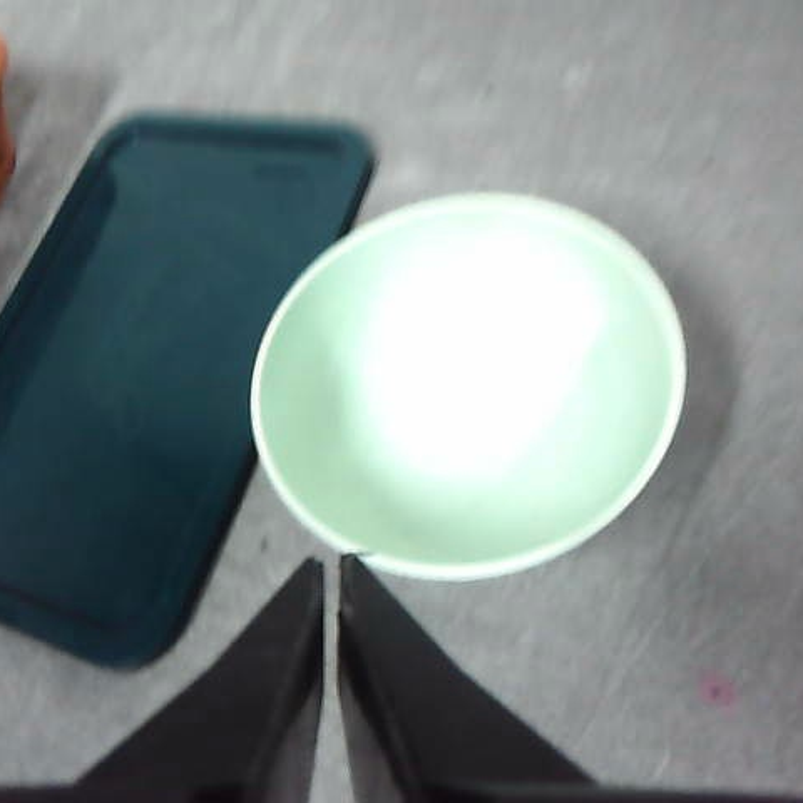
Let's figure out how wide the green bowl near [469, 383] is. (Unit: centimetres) About 13.5cm, judging by the image.
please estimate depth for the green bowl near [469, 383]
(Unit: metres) Around 0.303m.
